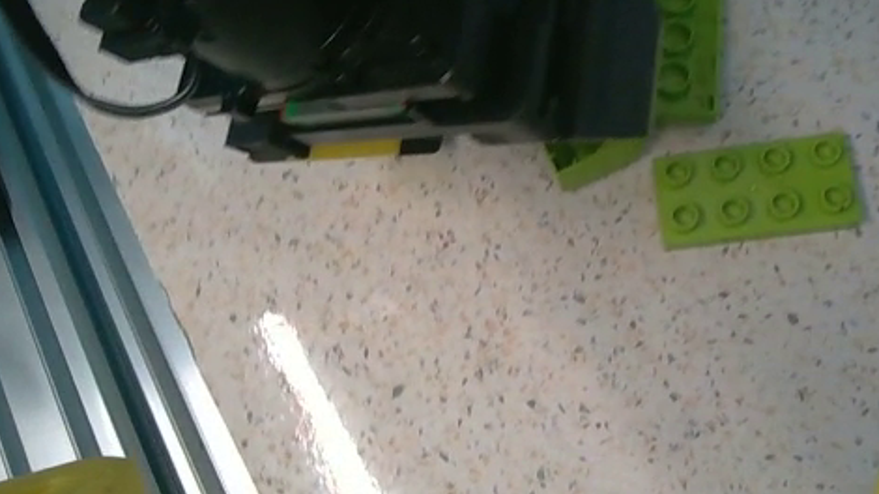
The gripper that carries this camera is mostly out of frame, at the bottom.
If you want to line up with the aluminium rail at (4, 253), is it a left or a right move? Pretty sure it's left.
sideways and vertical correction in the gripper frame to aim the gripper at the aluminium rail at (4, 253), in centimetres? It's 21.8cm to the left and 8.2cm down in the gripper's frame.
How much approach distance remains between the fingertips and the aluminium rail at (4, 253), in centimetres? Still 21.0cm.
